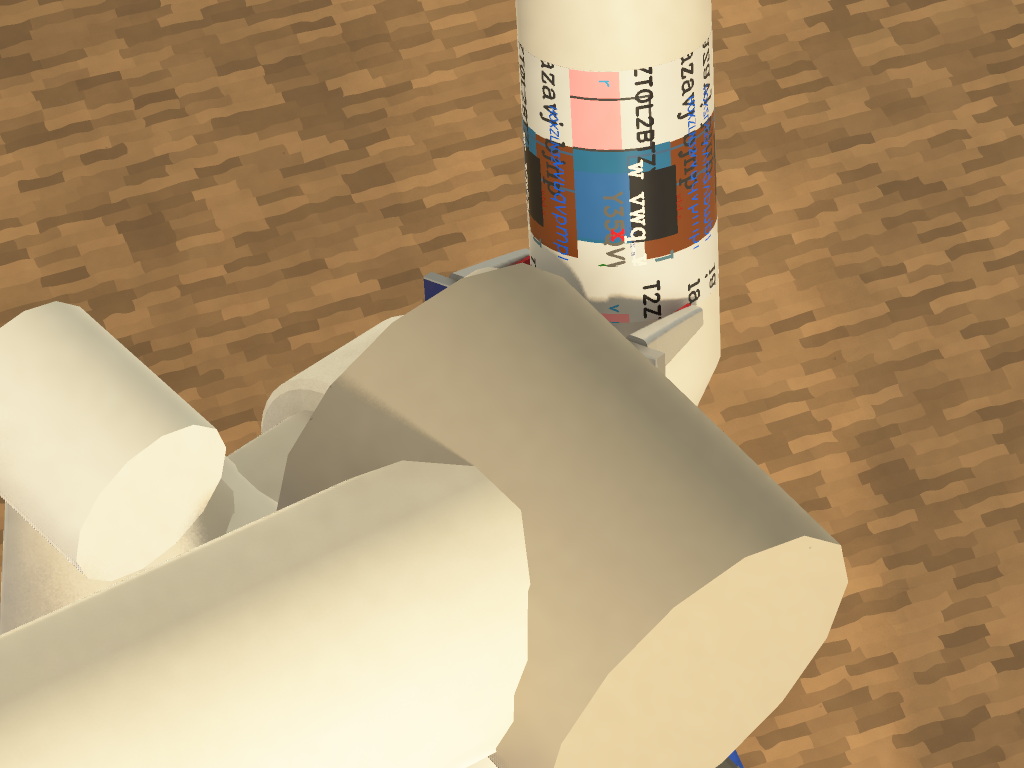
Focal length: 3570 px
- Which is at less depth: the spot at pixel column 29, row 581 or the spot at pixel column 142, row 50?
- the spot at pixel column 29, row 581
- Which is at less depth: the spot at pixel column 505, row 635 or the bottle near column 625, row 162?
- the spot at pixel column 505, row 635
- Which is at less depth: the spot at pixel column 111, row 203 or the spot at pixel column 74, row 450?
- the spot at pixel column 74, row 450
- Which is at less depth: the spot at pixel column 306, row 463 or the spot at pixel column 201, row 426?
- the spot at pixel column 306, row 463
